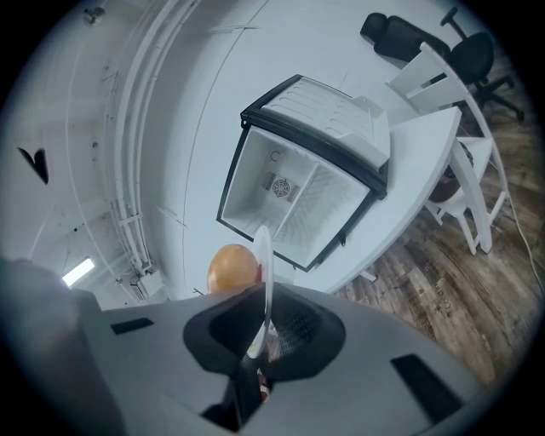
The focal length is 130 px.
Q: I want to know how far the spot at (346, 238) is from the spot at (159, 177). [feet]
A: 7.4
Q: Depth to the spot at (369, 284), please. [feet]
A: 2.8
Q: Need depth of the spot at (266, 208) from the camera. [feet]
A: 2.2
